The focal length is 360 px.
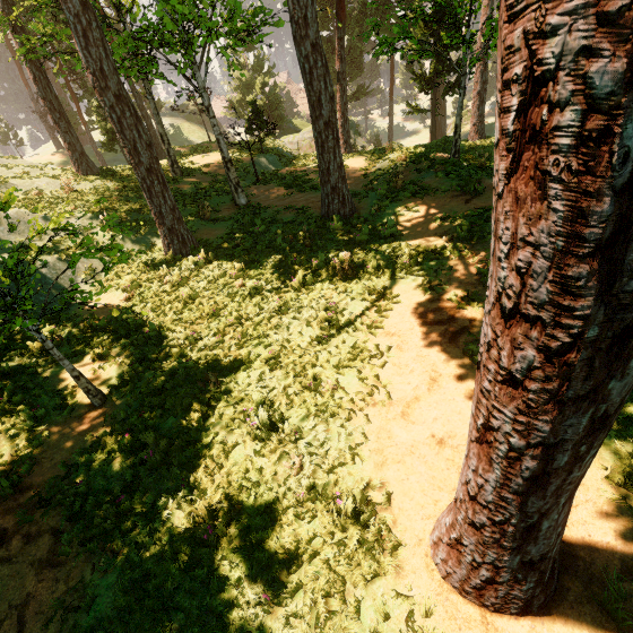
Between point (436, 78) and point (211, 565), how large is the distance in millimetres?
36213

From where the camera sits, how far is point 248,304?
10.7 m

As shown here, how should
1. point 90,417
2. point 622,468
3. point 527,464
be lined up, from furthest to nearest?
1. point 90,417
2. point 622,468
3. point 527,464

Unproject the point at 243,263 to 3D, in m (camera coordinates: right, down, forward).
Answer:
(-2.60, -1.84, 12.79)

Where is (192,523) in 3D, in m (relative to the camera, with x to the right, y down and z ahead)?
(-2.00, 3.35, 5.69)

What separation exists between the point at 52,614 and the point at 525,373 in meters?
7.02

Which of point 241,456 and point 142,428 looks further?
point 142,428

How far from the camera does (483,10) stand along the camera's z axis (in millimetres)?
25347

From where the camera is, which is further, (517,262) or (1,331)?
(1,331)

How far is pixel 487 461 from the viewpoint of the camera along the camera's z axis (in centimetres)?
288

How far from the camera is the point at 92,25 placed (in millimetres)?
10021

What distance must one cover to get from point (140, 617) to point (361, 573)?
3.10 m

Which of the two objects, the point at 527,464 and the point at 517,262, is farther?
the point at 527,464

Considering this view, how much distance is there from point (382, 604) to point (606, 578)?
102 inches

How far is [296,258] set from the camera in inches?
484

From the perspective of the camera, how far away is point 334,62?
4727 cm

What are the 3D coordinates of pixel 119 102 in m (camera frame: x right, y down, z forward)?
(-6.02, -6.50, 11.01)

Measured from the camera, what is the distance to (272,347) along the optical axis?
8.96 metres

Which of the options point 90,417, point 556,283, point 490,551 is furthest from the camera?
point 90,417

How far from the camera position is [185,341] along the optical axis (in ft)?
31.7

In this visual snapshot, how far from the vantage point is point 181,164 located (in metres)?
24.2

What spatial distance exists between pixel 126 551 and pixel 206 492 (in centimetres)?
143

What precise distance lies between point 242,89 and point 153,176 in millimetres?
44947
